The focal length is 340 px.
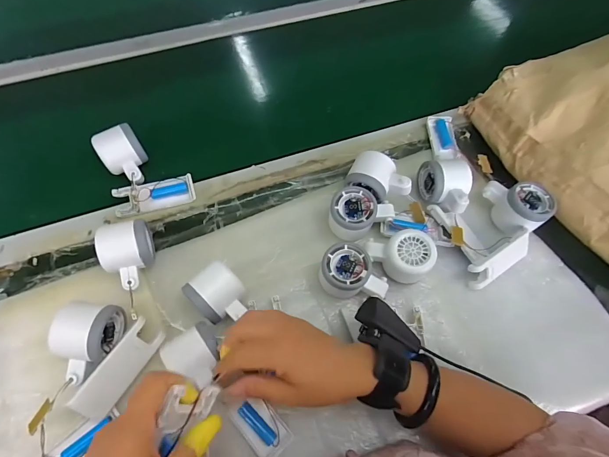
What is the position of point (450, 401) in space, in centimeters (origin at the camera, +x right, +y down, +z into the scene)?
(15.1, 17.9, 35.3)

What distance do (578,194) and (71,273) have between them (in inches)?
25.85

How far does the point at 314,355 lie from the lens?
0.310 metres

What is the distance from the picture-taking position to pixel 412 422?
31.7cm

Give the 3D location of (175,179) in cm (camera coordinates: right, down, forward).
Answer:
(-18.2, -6.8, 47.9)

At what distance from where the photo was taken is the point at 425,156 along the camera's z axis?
0.526 metres

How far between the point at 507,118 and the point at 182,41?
0.560m

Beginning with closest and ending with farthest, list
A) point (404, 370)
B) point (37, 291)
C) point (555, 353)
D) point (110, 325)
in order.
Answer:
point (404, 370)
point (110, 325)
point (37, 291)
point (555, 353)

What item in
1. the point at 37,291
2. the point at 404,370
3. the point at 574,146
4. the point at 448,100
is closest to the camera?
the point at 404,370

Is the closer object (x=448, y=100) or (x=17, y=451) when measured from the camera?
(x=17, y=451)

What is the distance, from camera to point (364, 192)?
436 millimetres

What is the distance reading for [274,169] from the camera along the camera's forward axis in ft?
1.676

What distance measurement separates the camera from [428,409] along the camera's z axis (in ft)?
1.006

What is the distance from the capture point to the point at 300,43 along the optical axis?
29.20 inches

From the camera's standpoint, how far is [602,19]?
2.900ft

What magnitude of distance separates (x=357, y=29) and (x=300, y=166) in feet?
1.309

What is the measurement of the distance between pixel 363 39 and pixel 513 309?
1.948 feet

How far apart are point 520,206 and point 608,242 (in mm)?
112

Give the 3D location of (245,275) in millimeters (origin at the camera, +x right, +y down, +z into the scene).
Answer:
(-76, 61, 436)

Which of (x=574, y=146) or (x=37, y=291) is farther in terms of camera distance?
(x=574, y=146)

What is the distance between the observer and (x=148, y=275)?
0.427 metres

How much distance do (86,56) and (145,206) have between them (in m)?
0.363

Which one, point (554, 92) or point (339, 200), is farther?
point (554, 92)
